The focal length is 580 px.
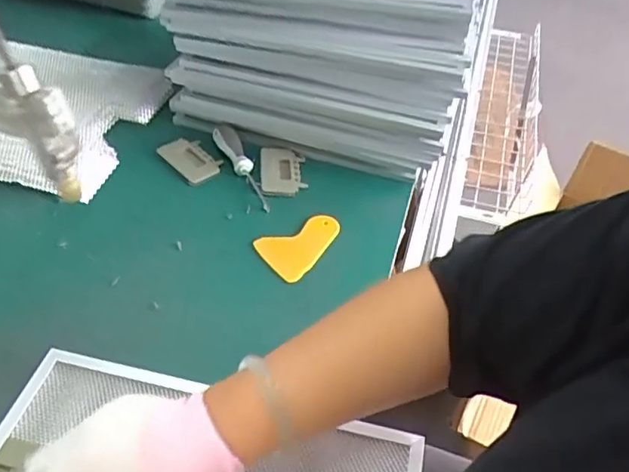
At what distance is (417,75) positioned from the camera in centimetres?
64.0

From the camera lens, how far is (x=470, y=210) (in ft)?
3.309

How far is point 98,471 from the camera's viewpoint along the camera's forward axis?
34.9 centimetres

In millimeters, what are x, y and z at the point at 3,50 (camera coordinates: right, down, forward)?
(-446, -266, 836)

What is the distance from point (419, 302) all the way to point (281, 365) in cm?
10.8

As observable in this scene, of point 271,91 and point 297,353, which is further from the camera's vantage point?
point 271,91

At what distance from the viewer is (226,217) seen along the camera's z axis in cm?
67.7

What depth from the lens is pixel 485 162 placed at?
105.9 cm

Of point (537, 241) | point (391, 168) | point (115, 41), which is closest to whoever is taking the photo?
point (537, 241)

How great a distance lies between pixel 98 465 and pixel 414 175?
1.589 feet

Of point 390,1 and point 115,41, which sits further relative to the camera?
point 115,41

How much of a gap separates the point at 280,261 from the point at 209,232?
3.91 inches

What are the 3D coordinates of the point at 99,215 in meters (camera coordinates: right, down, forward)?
(-0.239, -0.023, 0.644)

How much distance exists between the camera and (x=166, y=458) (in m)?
0.355

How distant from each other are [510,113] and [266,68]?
2.241ft

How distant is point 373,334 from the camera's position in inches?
16.18

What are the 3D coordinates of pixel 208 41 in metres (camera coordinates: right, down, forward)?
(-0.123, -0.225, 0.680)

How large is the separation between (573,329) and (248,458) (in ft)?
0.731

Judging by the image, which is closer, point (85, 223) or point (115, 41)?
point (85, 223)

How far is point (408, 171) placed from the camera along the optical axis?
71.4 cm

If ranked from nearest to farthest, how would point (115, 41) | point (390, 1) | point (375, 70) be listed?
point (390, 1), point (375, 70), point (115, 41)

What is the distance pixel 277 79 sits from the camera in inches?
27.24

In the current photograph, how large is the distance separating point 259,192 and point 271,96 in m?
0.118
